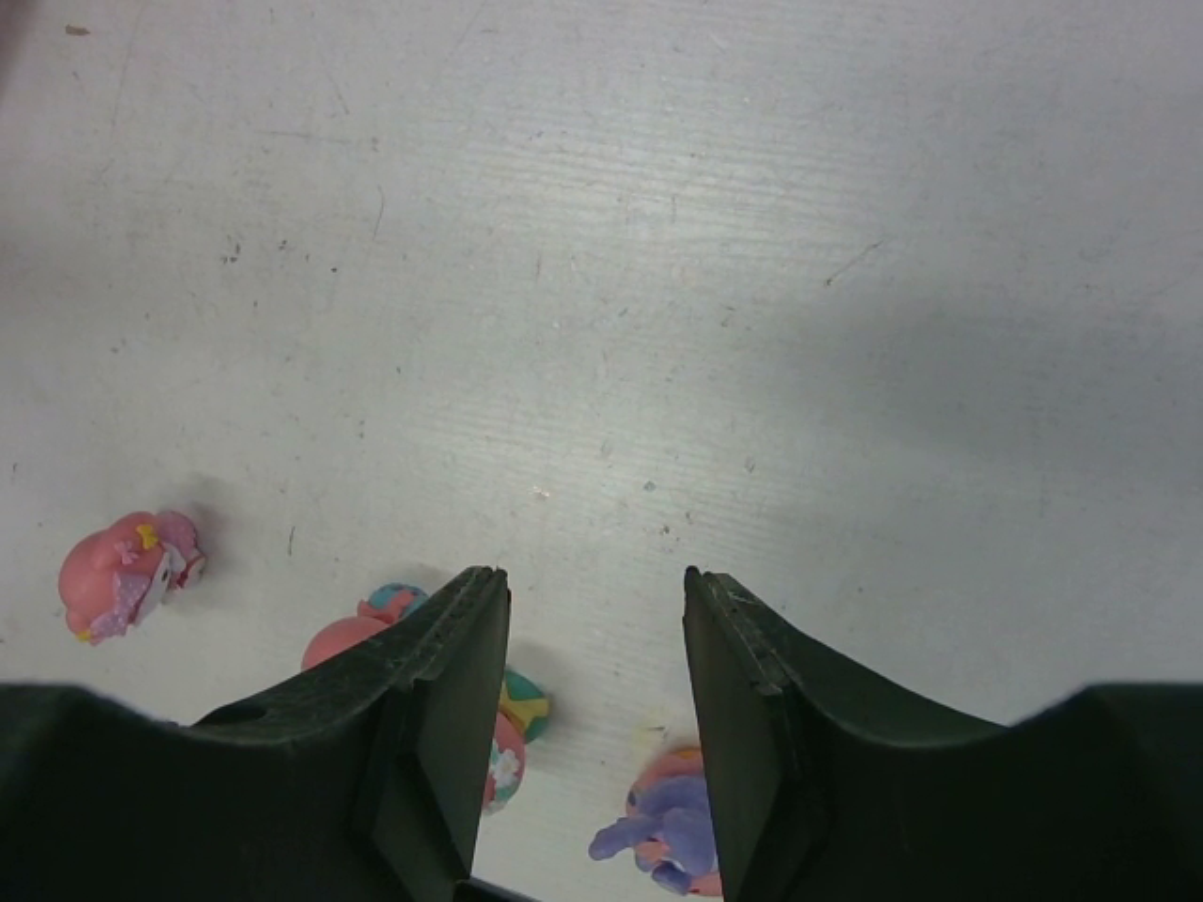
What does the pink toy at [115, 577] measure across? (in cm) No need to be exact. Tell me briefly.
Probably around 4 cm.

